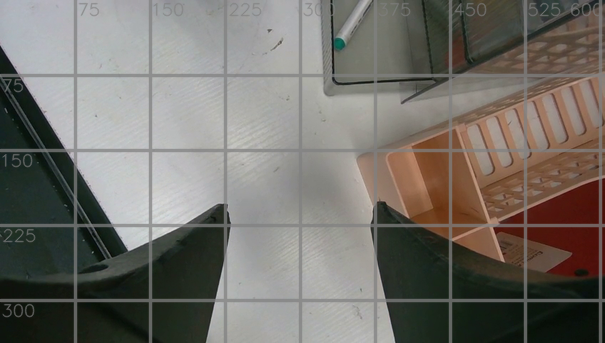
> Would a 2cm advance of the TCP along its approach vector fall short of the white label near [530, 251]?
Yes
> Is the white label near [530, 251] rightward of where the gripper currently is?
Yes
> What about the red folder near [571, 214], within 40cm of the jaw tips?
Yes
